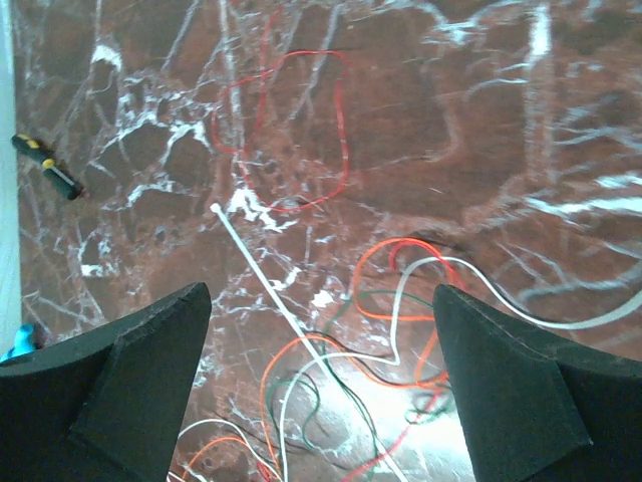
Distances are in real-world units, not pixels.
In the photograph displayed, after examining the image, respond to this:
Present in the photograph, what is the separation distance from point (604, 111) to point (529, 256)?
106 mm

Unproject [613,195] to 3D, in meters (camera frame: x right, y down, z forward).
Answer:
(0.192, -0.032, 0.258)

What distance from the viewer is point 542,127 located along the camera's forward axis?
0.901 ft

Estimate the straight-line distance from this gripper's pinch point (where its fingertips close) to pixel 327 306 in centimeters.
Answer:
22.5

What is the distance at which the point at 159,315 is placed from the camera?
10.6 centimetres

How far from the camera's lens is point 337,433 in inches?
14.75

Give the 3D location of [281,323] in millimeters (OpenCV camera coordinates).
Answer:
(-43, 80, 397)

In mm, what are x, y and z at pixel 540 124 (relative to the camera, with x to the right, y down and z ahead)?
(153, -85, 275)

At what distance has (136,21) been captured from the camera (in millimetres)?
465

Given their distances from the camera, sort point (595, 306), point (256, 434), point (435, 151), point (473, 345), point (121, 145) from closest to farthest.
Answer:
1. point (473, 345)
2. point (595, 306)
3. point (435, 151)
4. point (256, 434)
5. point (121, 145)

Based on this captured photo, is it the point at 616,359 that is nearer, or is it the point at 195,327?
the point at 616,359

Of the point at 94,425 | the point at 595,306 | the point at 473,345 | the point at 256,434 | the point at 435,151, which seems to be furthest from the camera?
the point at 256,434

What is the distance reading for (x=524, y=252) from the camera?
0.287 m

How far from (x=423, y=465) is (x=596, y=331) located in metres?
0.178

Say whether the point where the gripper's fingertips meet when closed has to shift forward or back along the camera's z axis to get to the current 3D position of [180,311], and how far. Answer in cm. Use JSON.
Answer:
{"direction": "back", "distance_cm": 3.1}

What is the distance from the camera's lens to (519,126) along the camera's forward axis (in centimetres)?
28.2

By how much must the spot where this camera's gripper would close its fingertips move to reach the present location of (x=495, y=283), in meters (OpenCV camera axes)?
(0.136, 0.012, 0.149)

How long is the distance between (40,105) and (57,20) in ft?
0.404

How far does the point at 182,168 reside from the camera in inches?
17.64

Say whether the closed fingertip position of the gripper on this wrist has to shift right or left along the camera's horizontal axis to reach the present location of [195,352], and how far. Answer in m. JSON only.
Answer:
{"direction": "left", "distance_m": 0.037}

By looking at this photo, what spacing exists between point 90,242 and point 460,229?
49.5 cm

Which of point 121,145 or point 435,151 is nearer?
point 435,151

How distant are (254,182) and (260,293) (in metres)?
0.114

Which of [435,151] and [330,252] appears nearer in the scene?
[435,151]

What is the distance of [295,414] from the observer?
1.304 feet

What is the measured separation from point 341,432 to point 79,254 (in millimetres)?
444

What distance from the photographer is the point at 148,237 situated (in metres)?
0.485
